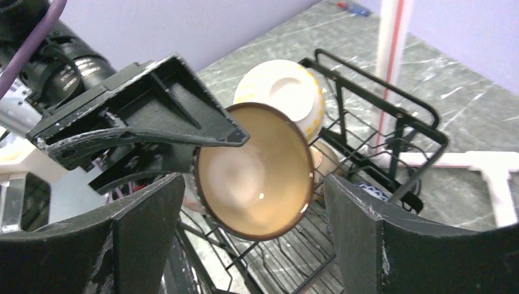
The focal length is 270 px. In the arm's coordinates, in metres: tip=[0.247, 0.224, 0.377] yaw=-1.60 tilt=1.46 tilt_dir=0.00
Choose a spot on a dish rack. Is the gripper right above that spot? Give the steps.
Dish rack: pixel (285, 264)
Spot straight below the gripper: (285, 222)
Offset right in the picture ≈ -0.061 m
Offset up in the picture ≈ 0.016 m, ignoring height (the point only appears below the landing spot because of the viewpoint)
Picture right, in the arm's axes = (cos(yaw), sin(yaw)) = (cos(-1.60), sin(-1.60)) = (-0.029, -1.000)
Picture up, in the arm's axes = (-sin(yaw), cos(yaw)) = (1.000, -0.029)
Move = offset right * picture right + offset up * picture up = -0.061 * (-0.029, -1.000) + 0.016 * (1.000, -0.029) = (0.018, 0.061) m
Goal = tip + move = (0.247, 0.224) + (0.018, 0.061) = (0.265, 0.285) m
Length of the move = sqrt(0.018^2 + 0.061^2) = 0.064 m
Lined up (within 0.02 m)? 0.064 >= 0.02, so no
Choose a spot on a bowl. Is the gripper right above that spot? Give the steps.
Bowl: pixel (253, 177)
Spot straight below the gripper: (285, 222)
Offset right in the picture ≈ -0.024 m
Offset up in the picture ≈ 0.039 m
Picture right, in the arm's axes = (cos(yaw), sin(yaw)) = (cos(-1.60), sin(-1.60)) = (-0.029, -1.000)
Picture up, in the arm's axes = (-sin(yaw), cos(yaw)) = (1.000, -0.029)
Move = offset right * picture right + offset up * picture up = -0.024 * (-0.029, -1.000) + 0.039 * (1.000, -0.029) = (0.040, 0.023) m
Goal = tip + move = (0.247, 0.224) + (0.040, 0.023) = (0.287, 0.247) m
Length of the move = sqrt(0.040^2 + 0.023^2) = 0.046 m
Lined up (within 0.02 m)? 0.046 >= 0.02, so no
